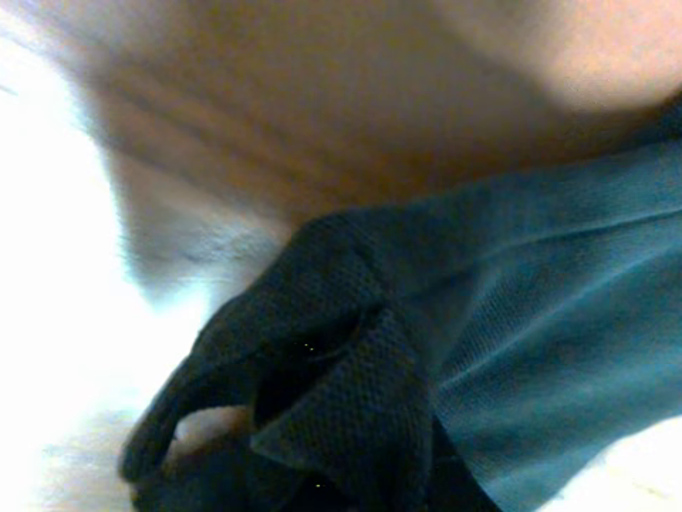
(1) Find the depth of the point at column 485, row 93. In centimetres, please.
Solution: 11.0 cm
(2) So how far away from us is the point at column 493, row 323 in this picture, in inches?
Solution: 5.2 in
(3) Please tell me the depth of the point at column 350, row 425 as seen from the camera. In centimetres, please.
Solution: 7.7 cm
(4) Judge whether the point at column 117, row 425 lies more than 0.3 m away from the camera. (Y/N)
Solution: N
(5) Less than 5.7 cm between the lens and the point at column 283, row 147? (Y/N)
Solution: N
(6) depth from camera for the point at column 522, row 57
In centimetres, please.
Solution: 10.9 cm
